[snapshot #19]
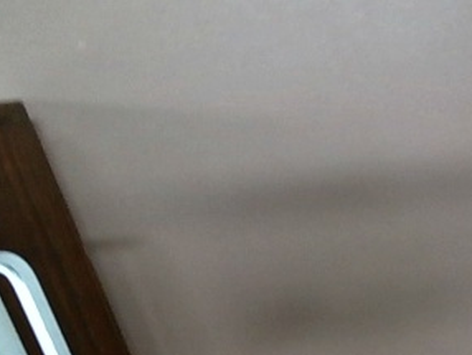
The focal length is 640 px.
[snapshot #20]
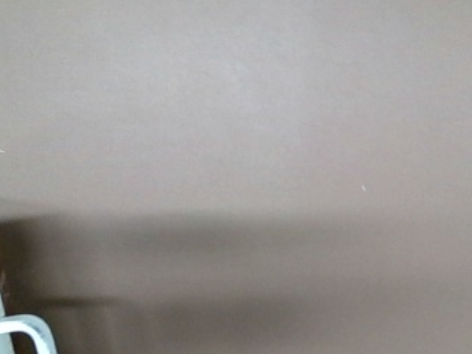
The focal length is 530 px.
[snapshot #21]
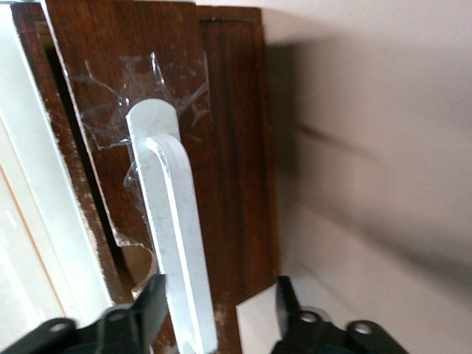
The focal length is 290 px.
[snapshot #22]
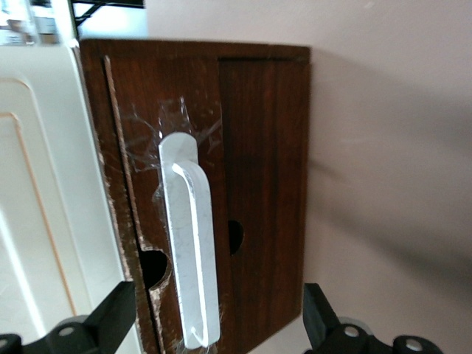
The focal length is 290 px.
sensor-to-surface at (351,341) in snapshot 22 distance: 98 millimetres
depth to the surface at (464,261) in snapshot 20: 525 millimetres
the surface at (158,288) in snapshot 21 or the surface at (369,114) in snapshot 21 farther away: the surface at (369,114) in snapshot 21
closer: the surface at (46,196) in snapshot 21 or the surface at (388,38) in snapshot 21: the surface at (388,38) in snapshot 21
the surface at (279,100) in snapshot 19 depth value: 511 millimetres
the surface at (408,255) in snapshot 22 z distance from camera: 266 millimetres
